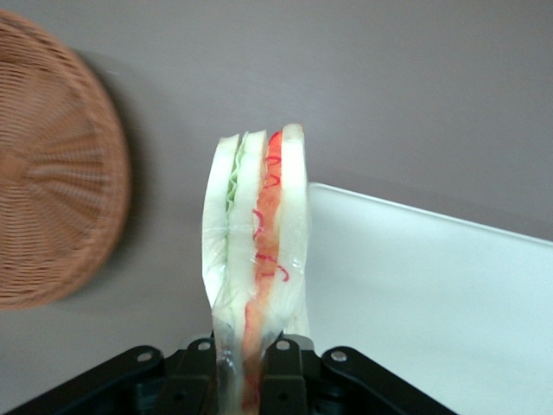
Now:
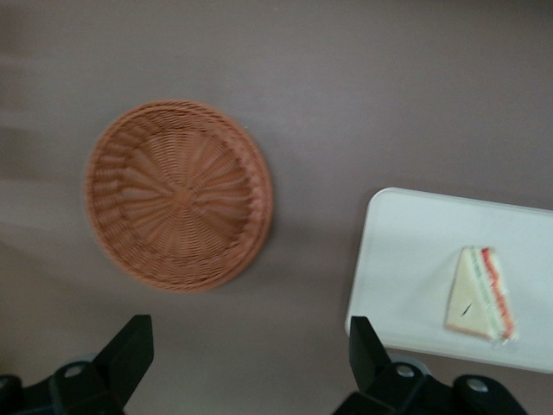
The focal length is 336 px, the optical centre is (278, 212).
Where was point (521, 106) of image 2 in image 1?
[520, 80]
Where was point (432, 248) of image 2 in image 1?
[372, 277]
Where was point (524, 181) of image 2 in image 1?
[512, 192]
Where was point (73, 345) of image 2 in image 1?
out of view
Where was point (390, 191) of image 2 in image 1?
[318, 188]
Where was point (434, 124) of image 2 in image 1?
[389, 95]
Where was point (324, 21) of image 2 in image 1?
out of view
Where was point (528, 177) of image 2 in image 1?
[519, 188]
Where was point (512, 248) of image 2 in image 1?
[486, 288]
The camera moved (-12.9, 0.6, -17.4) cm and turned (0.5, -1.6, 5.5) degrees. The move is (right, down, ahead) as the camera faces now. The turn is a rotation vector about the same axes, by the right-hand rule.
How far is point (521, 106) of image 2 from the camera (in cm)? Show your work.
Match in image 1: (520, 80)
Lens distortion: small
With the camera's turn undone = (520, 80) rotated by (-0.5, 1.6, -5.5) degrees = (520, 57)
Disparity in y = 57 - 106 = -49 px
Pixels from centre = 57 - 212 = -155 px
Depth = (focal length * move down - pixels from centre * move ahead) / disparity = (336 * 0.6 - (-155) * (-17.4)) / (-49) = (201.6 - 2697) / (-49) = -2495.4 / (-49) = 50.9 cm
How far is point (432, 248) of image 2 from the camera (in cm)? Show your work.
Match in image 1: (372, 277)
Lens distortion: small
With the camera's turn undone = (372, 277) rotated by (-0.5, 1.6, -5.5) degrees = (388, 271)
Disparity in x = 388 - 432 = -44 px
Pixels from centre = 388 - 278 = 110 px
Depth = (focal length * move right - pixels from centre * move ahead) / disparity = (336 * (-12.9) - 110 * (-17.4)) / (-44) = (-4334.4 - (-1914)) / (-44) = -2420.4 / (-44) = 55.0 cm
